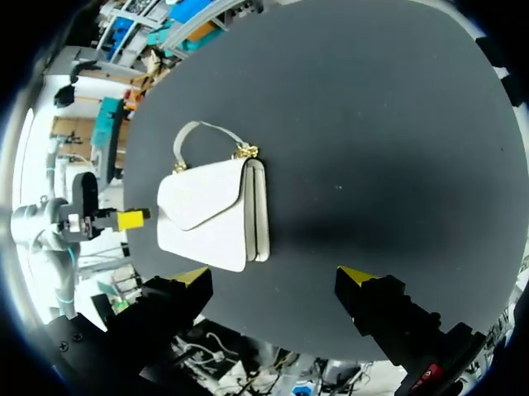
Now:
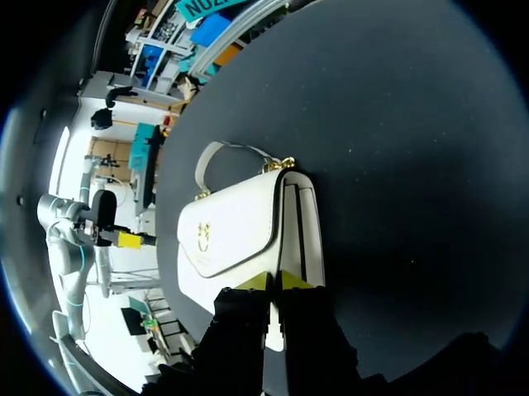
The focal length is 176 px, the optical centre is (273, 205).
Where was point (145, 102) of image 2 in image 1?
[108, 76]
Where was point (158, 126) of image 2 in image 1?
[122, 100]
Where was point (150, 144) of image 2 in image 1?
[113, 119]
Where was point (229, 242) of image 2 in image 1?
[215, 177]
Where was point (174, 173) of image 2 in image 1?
[147, 142]
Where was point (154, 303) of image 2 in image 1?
[122, 284]
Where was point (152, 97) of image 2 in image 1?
[115, 71]
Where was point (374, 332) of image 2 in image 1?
[320, 242]
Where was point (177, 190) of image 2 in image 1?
[150, 156]
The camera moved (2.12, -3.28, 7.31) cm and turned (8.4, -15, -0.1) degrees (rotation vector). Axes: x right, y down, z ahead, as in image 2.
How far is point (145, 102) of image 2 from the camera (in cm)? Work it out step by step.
Match in image 1: (108, 76)
Lens distortion: too large to triangulate
Estimated depth: about 218.8 cm
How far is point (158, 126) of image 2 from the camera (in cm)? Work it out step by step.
Match in image 1: (122, 100)
Lens distortion: too large to triangulate
Estimated depth: about 112.2 cm
